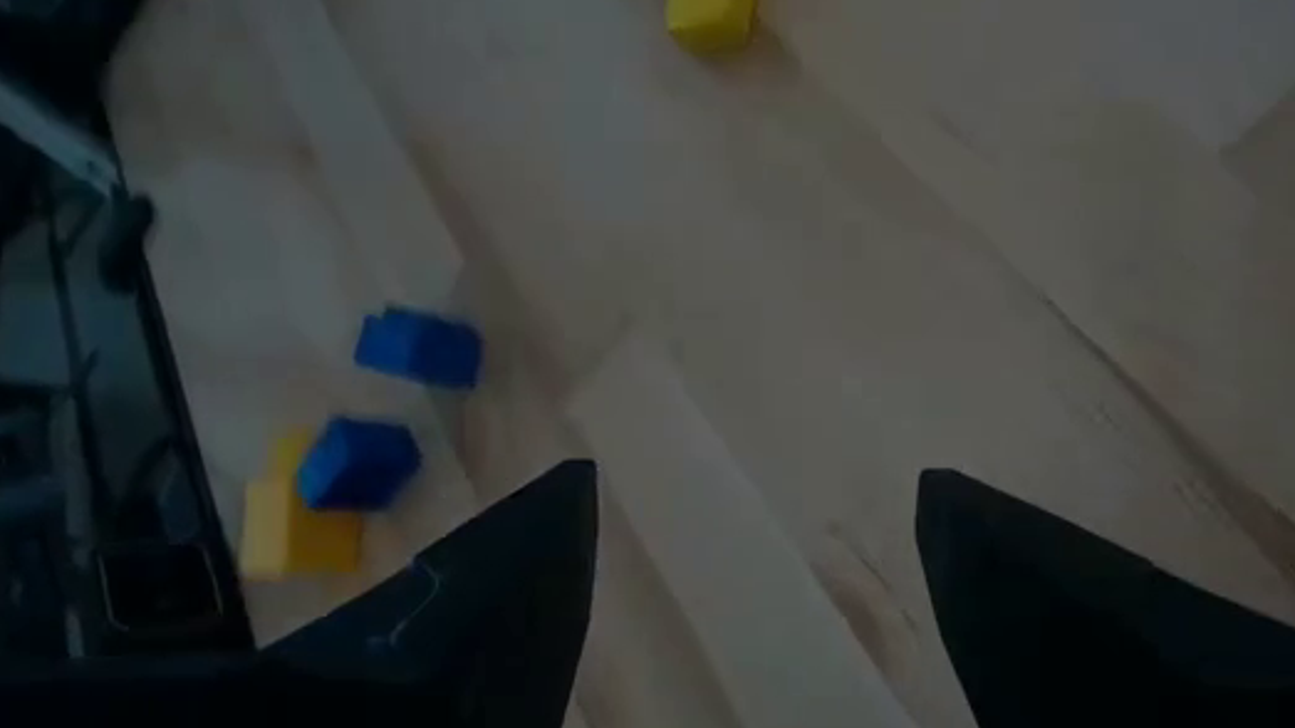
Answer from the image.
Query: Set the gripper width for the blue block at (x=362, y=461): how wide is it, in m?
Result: 0.041 meters
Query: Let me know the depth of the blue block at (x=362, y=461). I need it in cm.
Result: 29.2 centimeters
